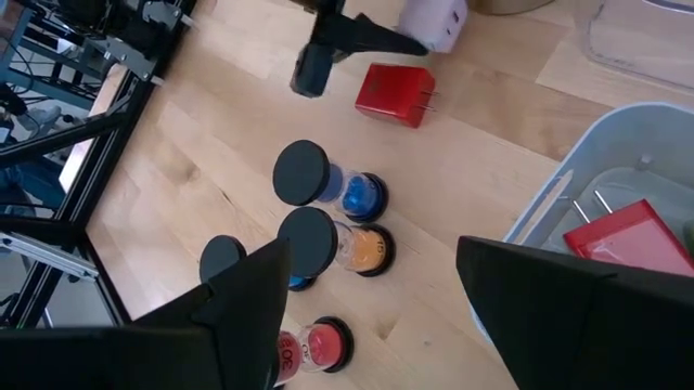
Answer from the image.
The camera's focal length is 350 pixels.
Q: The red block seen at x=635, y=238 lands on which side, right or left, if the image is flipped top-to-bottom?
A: Right
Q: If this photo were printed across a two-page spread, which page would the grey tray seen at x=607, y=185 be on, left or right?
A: Right
